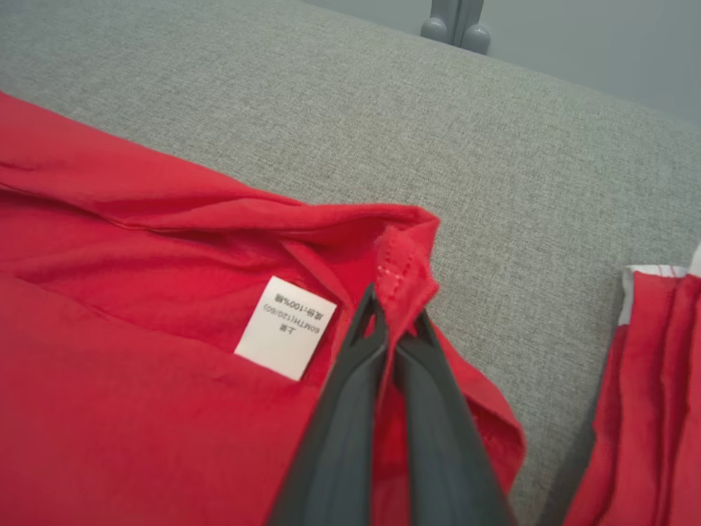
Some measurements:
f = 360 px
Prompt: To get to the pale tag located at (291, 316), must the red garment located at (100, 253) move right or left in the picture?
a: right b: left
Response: a

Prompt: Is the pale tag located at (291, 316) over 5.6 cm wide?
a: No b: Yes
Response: a

